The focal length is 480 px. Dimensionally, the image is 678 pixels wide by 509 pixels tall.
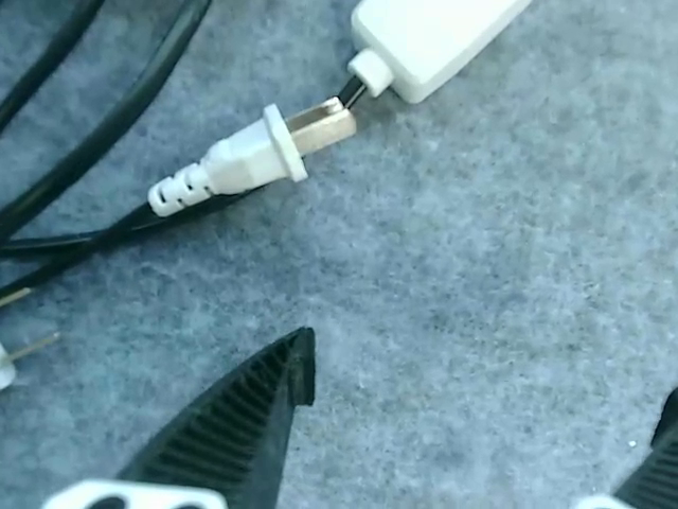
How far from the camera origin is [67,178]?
12.5 cm

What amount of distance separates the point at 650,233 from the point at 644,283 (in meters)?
0.01

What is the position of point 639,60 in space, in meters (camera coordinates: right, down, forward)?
(0.089, -0.060, 0.148)

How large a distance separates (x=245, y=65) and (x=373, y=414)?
0.339 feet

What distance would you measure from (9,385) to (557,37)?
0.18 metres

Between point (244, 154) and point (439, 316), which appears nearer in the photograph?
point (244, 154)

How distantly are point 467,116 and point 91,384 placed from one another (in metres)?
0.13

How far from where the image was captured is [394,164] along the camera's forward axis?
13.7 centimetres

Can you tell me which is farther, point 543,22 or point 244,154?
point 543,22

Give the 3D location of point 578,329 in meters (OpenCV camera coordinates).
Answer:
(0.067, 0.022, 0.140)

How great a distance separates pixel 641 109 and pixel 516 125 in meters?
0.04

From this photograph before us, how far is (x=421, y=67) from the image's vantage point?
0.12 metres

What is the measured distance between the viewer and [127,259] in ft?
0.41

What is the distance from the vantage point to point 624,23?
148mm

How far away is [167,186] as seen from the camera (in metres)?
0.11

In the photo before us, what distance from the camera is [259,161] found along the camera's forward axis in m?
0.11

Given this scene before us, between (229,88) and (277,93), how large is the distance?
0.01 m

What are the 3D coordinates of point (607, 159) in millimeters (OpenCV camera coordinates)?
(77, -29, 144)

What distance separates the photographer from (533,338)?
0.14 m

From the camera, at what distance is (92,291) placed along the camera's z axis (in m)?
0.12
